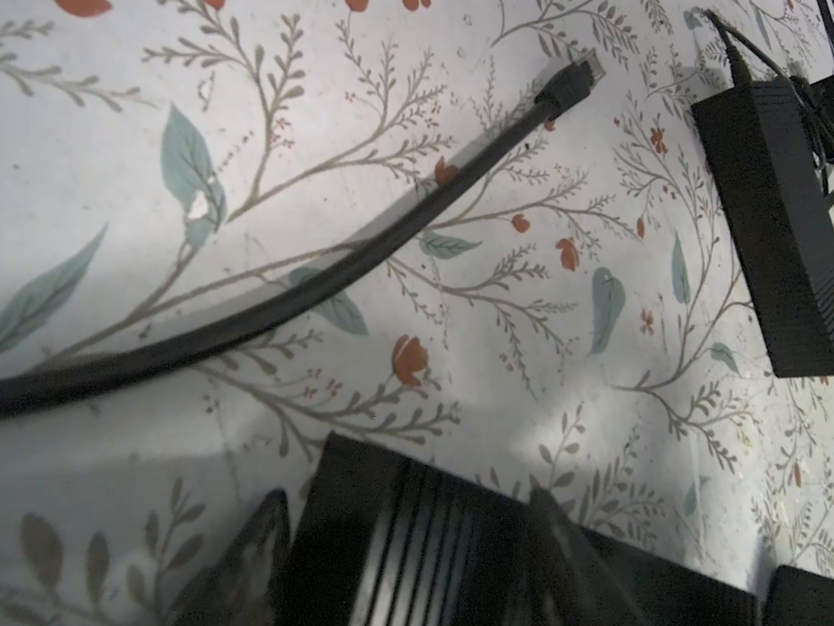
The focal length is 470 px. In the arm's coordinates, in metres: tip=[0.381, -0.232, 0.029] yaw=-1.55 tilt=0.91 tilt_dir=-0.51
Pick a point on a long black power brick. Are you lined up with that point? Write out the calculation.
Long black power brick: at (783, 234)
Going straight down, the gripper lands at: (403, 521)
Error right in the picture ≈ 0.219 m
Error up in the picture ≈ 0.091 m
Picture right, in the arm's axes = (cos(yaw), sin(yaw)) = (cos(-1.55), sin(-1.55)) = (0.021, -1.000)
Picture up, in the arm's axes = (-sin(yaw), cos(yaw)) = (1.000, 0.021)
Move = error right × picture right + error up × picture up = 0.219 × (0.021, -1.000) + 0.091 × (1.000, 0.021) = (0.096, -0.217) m
Target = tip + move = (0.381, -0.232) + (0.096, -0.217) = (0.477, -0.449) m
Distance to move = √(0.096² + (-0.217)²) = 0.237 m
Lined up (within 0.02 m)? 0.237 ≥ 0.02, so no
